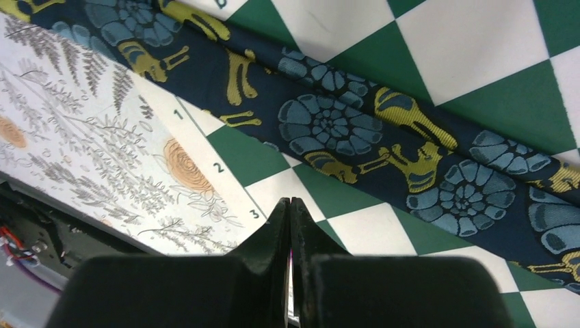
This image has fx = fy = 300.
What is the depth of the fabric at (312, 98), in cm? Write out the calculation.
Real size ≈ 4.2 cm
Edge pixels: (287, 153), (328, 66)
Apparent size = √((328 − 287)² + (153 − 66)²) = 96 px
Distance = focal length × real size ÷ apparent size = 300 × 4.2 ÷ 96 = 13.1 cm
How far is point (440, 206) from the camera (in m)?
0.126
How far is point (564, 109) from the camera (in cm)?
10.3
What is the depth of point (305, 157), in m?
0.134
